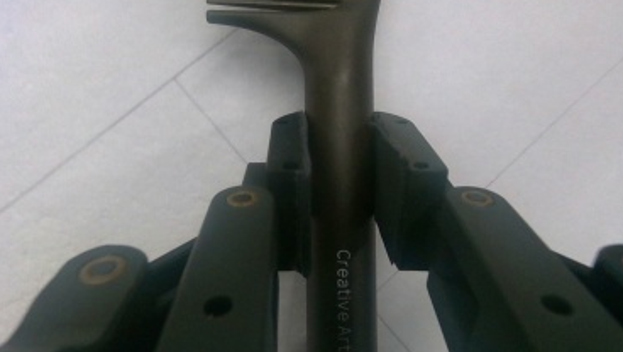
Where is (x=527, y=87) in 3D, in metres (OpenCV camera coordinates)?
(0.076, -0.031, 0.128)

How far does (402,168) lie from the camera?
8.0 centimetres

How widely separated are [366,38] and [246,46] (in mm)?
43

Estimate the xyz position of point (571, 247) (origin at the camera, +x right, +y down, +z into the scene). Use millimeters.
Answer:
(92, 26, 128)

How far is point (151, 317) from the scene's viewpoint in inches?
2.55

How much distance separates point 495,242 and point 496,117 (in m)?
0.075

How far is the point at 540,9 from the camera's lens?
0.427 feet

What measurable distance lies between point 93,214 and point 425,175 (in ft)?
0.315

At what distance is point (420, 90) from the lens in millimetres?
124

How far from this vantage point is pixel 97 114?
0.366 ft

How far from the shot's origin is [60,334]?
4.9 centimetres

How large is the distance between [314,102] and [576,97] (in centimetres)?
10.3

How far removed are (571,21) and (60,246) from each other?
0.613 feet

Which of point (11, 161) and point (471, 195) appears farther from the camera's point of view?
point (11, 161)

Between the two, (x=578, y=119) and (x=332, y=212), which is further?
(x=578, y=119)

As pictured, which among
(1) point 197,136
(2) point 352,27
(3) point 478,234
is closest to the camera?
(3) point 478,234

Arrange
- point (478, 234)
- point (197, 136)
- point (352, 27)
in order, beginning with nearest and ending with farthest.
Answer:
1. point (478, 234)
2. point (352, 27)
3. point (197, 136)

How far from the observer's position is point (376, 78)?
122 mm

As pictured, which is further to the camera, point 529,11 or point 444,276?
point 529,11

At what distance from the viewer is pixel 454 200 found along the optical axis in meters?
0.078

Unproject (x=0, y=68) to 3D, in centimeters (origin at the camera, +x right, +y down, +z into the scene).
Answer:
(-9.2, -3.2, 10.9)

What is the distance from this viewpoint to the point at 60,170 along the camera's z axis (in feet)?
0.359
